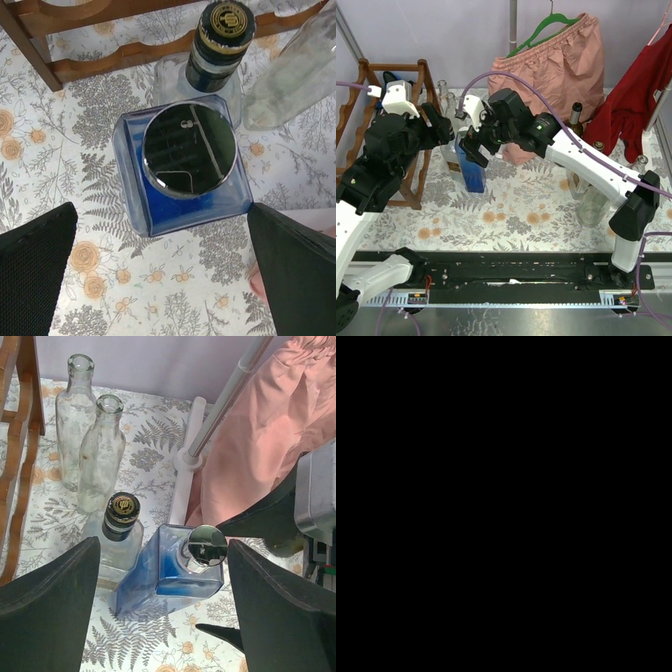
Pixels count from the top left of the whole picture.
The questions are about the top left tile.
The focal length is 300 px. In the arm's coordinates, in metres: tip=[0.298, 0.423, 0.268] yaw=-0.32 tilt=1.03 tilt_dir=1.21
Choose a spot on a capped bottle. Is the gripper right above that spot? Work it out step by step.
Capped bottle: pixel (220, 35)
Going straight down, the gripper lands at: (162, 208)
Gap right in the picture ~ 0.027 m
Gap up in the picture ~ 0.082 m
Picture right, in the arm's axes = (cos(yaw), sin(yaw)) = (cos(-0.32), sin(-0.32)) = (0.949, -0.315)
Picture up, in the arm's axes = (-sin(yaw), cos(yaw)) = (0.315, 0.949)
Move = gap right * picture right + gap up * picture up = 0.027 * (0.949, -0.315) + 0.082 * (0.315, 0.949) = (0.051, 0.069) m
New position = tip + move = (0.298, 0.423) + (0.051, 0.069) = (0.349, 0.492) m
Length of the move = sqrt(0.051**2 + 0.069**2) = 0.086 m
Lined up (within 0.02 m)? 0.086 >= 0.02, so no
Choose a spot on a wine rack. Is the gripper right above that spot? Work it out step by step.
Wine rack: pixel (96, 64)
Going straight down, the gripper lands at: (162, 208)
Gap right in the picture ~ -0.079 m
Gap up in the picture ~ 0.203 m
Picture right, in the arm's axes = (cos(yaw), sin(yaw)) = (cos(-0.32), sin(-0.32)) = (0.949, -0.315)
Picture up, in the arm's axes = (-sin(yaw), cos(yaw)) = (0.315, 0.949)
Move = gap right * picture right + gap up * picture up = -0.079 * (0.949, -0.315) + 0.203 * (0.315, 0.949) = (-0.011, 0.218) m
New position = tip + move = (0.298, 0.423) + (-0.011, 0.218) = (0.287, 0.641) m
Length of the move = sqrt((-0.011)**2 + 0.218**2) = 0.218 m
Lined up (within 0.02 m)? 0.218 >= 0.02, so no
